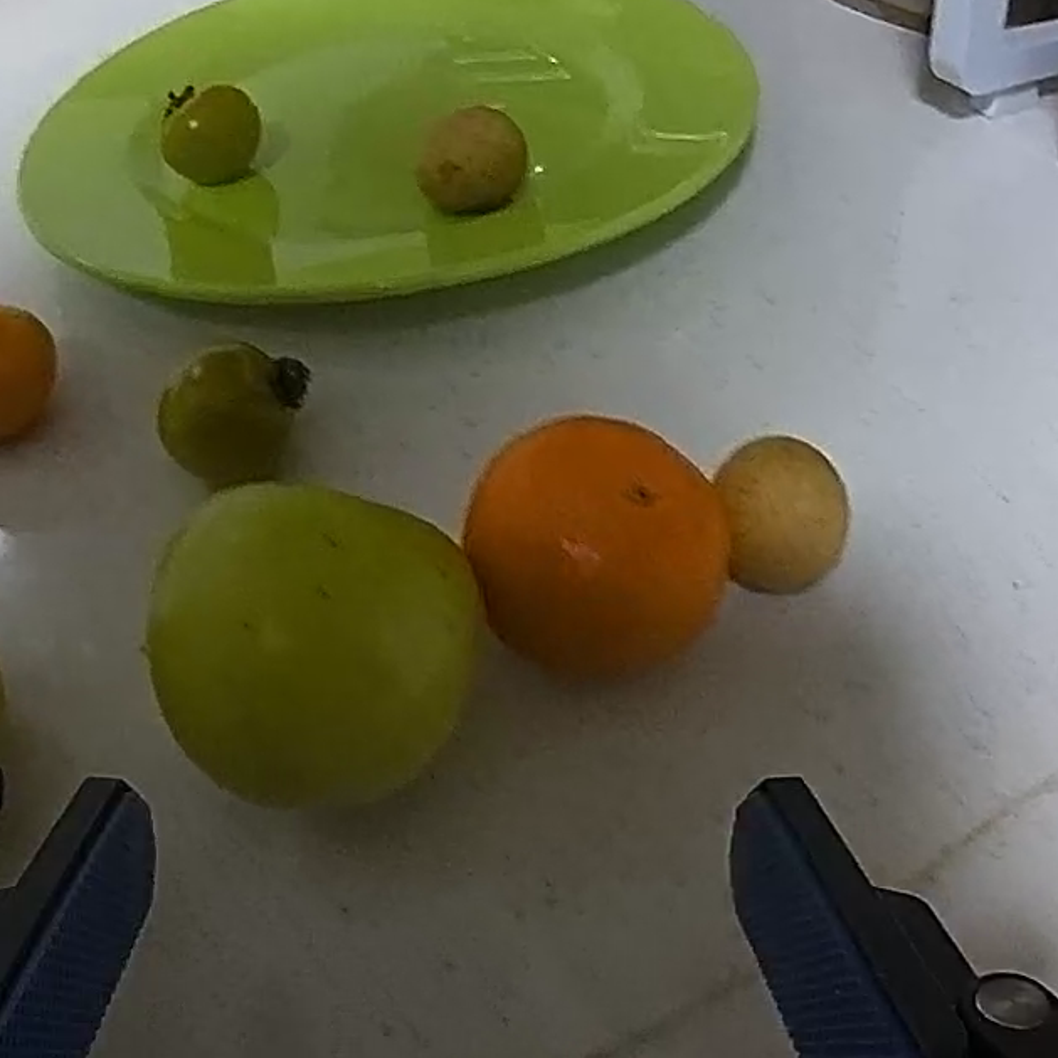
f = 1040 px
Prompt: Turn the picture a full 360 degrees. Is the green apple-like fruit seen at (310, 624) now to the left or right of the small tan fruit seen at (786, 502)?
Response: Left

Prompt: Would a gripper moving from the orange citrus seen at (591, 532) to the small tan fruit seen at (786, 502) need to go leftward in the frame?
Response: No

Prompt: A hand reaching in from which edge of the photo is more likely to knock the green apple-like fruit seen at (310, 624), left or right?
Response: Left

